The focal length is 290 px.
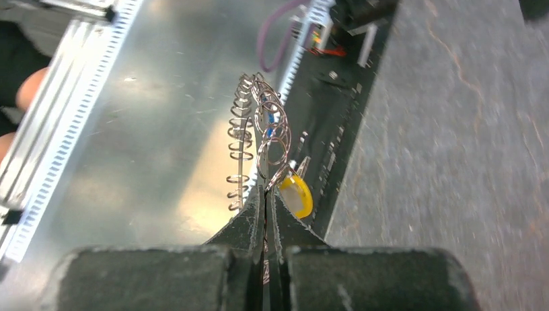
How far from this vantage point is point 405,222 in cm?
47.4

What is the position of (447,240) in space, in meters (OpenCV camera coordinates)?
(0.277, 0.136, 0.464)

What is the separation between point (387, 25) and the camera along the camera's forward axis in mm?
541

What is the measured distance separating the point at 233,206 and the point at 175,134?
17.1 centimetres

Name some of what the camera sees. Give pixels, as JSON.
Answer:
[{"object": "yellow-headed key", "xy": [297, 195]}]

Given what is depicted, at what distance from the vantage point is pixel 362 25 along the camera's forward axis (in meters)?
0.43

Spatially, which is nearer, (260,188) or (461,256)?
(260,188)

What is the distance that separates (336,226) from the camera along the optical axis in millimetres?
482

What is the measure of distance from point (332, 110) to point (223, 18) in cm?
28.3

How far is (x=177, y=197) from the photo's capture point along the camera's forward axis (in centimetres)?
51.0

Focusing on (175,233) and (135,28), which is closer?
(175,233)

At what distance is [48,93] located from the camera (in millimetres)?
567

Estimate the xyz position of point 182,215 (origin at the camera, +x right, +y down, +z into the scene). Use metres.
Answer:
(-0.161, 0.105, 0.503)

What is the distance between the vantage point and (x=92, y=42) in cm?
58.0

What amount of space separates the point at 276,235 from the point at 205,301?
56mm

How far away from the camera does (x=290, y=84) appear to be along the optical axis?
0.53m

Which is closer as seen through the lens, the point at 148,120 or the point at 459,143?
the point at 459,143

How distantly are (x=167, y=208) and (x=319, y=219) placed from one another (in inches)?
10.40
